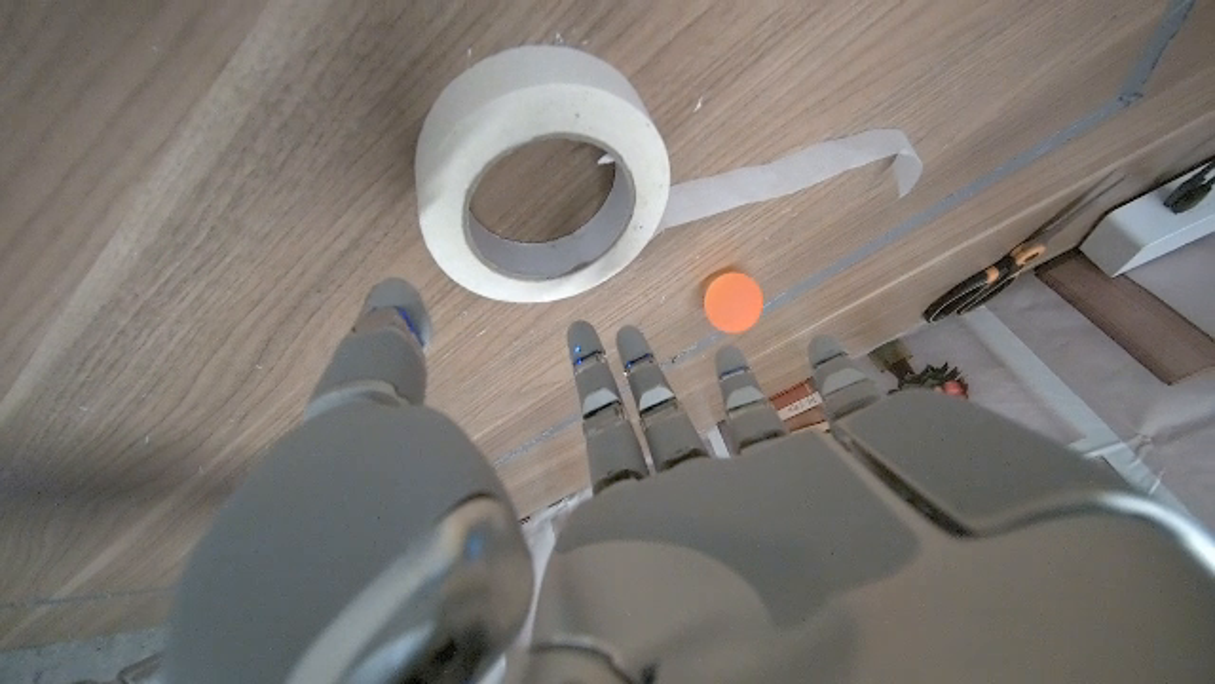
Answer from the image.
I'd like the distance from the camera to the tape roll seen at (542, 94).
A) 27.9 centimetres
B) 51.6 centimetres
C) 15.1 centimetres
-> C
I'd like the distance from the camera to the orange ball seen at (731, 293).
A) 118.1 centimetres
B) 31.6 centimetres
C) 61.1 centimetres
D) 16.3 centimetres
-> B
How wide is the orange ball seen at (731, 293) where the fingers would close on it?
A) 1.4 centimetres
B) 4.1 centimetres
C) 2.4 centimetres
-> B
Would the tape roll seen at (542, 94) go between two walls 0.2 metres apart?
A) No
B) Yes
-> B
